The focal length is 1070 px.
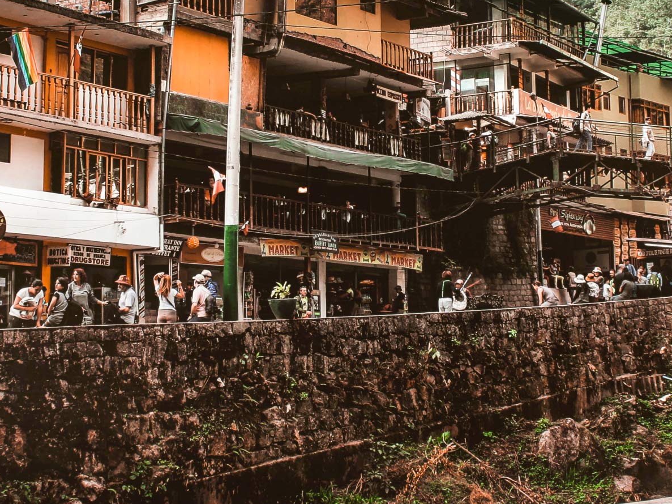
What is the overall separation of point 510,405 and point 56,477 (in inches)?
390

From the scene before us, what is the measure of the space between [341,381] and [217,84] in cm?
1158

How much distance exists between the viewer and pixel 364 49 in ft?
105

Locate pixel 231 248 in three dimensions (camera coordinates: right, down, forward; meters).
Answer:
(-1.70, -0.07, 17.73)

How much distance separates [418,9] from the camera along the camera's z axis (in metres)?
33.9

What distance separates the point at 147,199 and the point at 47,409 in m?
11.5

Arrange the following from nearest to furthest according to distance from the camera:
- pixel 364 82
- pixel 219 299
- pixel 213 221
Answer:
pixel 219 299 → pixel 213 221 → pixel 364 82

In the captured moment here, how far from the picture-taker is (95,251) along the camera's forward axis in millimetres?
23368

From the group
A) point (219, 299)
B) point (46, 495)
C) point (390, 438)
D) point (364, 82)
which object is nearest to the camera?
point (46, 495)

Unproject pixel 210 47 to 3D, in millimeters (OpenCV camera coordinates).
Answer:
(-3155, -5138, 26769)

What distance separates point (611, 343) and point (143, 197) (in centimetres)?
1092

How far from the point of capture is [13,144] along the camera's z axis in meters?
22.5

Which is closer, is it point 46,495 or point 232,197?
point 46,495

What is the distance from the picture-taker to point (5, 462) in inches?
507

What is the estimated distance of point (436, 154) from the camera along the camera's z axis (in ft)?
108

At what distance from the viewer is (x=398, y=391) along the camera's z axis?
18.6m

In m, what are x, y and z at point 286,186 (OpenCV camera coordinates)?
(-1.34, -1.82, 29.26)

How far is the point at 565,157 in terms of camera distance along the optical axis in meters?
30.8

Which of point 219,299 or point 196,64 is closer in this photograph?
point 219,299

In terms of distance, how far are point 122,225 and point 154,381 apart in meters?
9.52

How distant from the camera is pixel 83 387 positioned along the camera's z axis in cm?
1399

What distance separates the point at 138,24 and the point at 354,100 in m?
8.29

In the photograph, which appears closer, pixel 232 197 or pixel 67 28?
pixel 232 197
